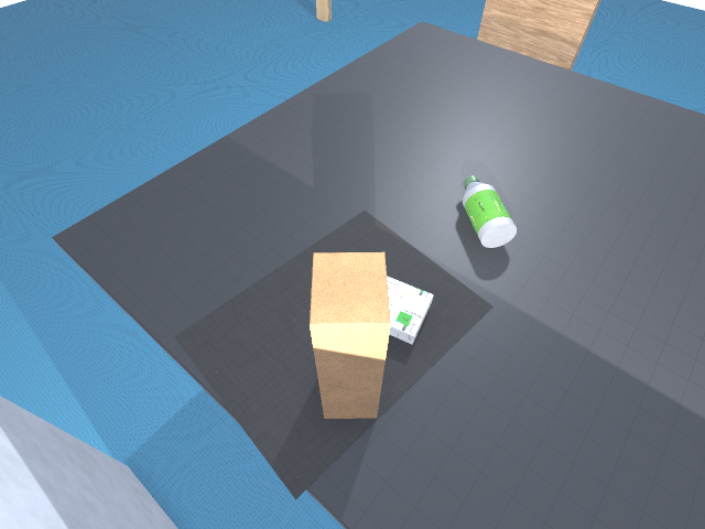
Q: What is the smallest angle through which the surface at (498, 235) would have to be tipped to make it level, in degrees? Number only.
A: 90
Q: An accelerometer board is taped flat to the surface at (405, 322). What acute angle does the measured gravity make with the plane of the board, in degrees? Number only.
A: 90
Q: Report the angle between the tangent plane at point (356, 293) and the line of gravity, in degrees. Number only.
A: 90
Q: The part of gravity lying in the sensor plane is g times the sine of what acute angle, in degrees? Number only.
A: 38
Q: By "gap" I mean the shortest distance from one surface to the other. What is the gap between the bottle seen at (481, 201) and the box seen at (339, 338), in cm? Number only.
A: 28.0
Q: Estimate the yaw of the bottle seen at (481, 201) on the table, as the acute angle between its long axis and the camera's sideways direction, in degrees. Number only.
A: 80
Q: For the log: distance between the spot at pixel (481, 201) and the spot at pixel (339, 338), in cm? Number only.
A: 45.1
